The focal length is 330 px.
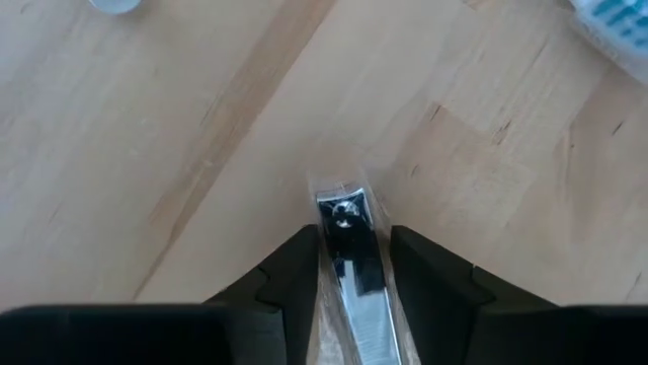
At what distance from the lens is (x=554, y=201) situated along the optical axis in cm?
11.8

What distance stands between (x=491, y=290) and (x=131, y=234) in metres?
0.10

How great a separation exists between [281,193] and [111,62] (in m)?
0.07

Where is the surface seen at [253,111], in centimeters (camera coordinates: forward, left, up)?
(10.8, 2.4, 2.5)

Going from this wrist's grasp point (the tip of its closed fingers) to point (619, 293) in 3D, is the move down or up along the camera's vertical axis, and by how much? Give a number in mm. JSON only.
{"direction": "down", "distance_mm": 21}

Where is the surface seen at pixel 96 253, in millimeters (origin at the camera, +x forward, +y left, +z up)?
(106, 75, -22)

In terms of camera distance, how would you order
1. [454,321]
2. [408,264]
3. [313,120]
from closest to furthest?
[454,321], [408,264], [313,120]

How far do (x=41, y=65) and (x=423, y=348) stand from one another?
0.460 ft

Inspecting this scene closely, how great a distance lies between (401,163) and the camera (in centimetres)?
11.3

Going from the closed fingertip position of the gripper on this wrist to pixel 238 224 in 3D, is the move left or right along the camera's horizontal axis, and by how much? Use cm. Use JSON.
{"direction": "left", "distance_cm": 4.0}

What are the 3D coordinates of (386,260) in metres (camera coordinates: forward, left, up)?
(0.107, -0.019, -0.024)

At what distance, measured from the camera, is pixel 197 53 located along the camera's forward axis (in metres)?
0.11

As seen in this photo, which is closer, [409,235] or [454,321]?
[454,321]

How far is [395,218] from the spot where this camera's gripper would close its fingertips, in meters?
0.02

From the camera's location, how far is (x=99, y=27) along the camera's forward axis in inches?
4.06

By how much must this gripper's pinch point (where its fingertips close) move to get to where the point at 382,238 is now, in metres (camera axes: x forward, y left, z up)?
(0.002, -0.009, 0.001)

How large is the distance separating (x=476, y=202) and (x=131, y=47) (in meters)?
0.13

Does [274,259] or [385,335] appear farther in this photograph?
[385,335]

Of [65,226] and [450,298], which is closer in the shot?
[450,298]

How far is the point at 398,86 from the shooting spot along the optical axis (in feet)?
0.37

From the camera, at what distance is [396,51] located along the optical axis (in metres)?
0.11

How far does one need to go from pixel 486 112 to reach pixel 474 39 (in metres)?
0.03

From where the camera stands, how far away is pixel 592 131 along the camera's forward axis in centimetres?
11.8

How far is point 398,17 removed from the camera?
0.11m

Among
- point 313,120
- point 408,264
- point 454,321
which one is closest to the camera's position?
point 454,321

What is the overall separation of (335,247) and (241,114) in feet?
0.17

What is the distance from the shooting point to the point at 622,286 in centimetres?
12.2
